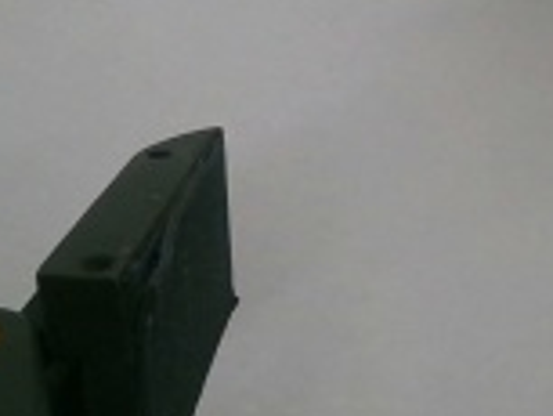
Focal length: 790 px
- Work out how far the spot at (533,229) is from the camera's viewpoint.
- 211 mm
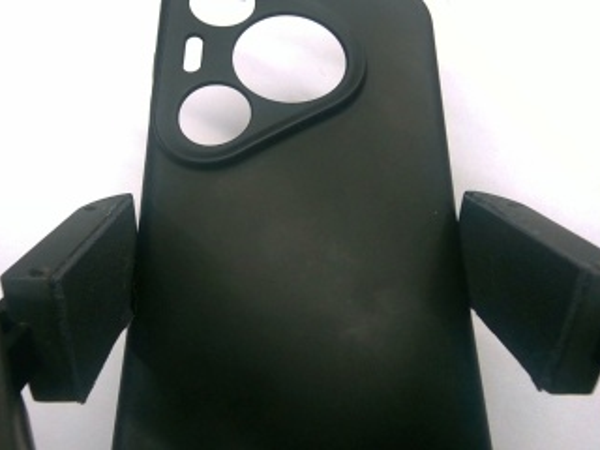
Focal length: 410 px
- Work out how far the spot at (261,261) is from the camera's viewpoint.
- 95 mm
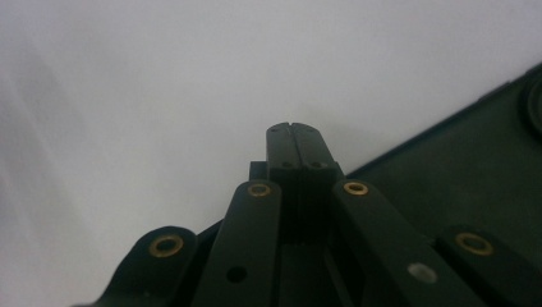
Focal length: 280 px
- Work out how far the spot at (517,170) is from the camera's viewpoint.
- 82 mm
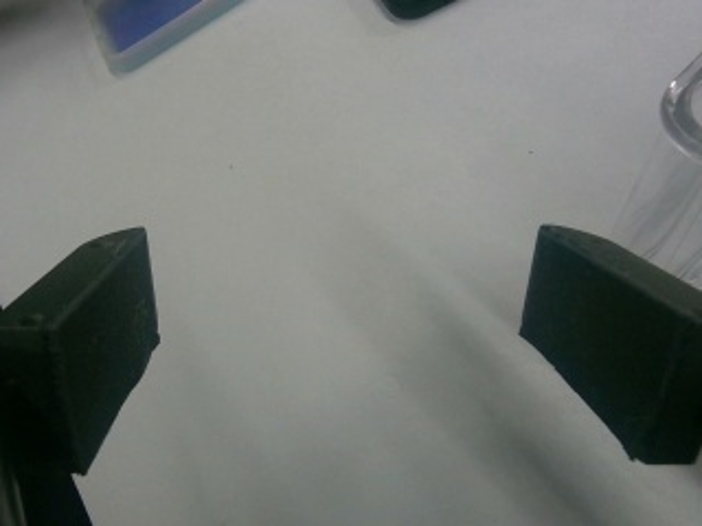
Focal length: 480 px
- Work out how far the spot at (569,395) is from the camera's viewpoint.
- 131 mm
